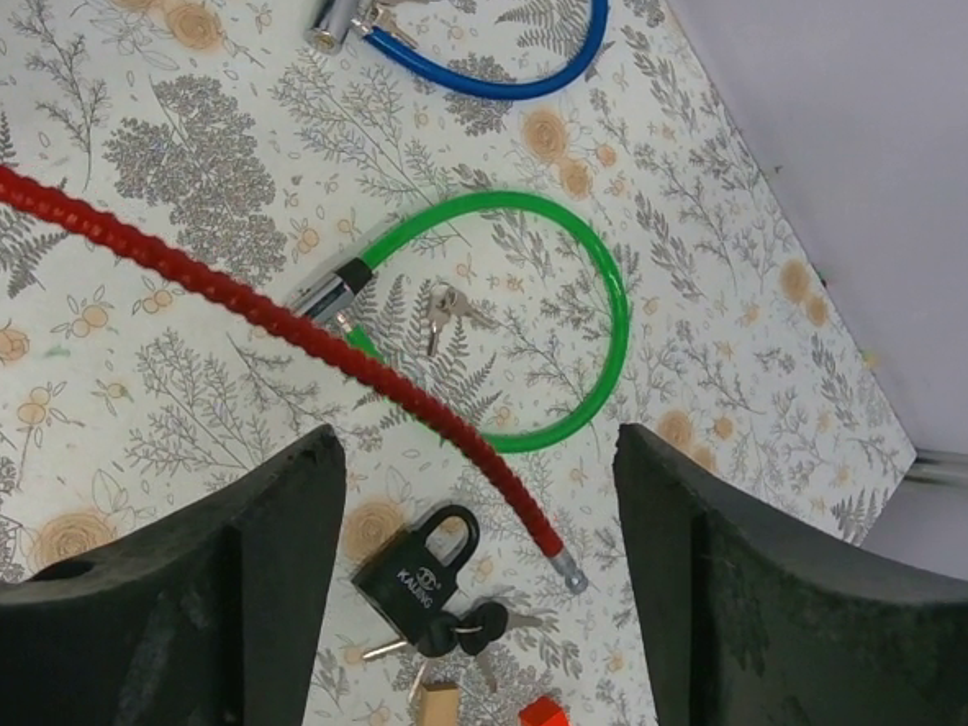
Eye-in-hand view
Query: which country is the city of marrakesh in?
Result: marrakesh is in morocco.
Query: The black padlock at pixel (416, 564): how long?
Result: ~0.088m
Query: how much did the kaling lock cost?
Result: i can't tell what it cost from the photo.
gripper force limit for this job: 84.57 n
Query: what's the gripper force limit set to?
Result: 84.57 n
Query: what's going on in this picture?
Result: a gripper's dark fingers are over a plant-patterned surface with several locks, some keys and colourful cable locks on it.
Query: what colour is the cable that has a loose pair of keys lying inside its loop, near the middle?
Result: bright green
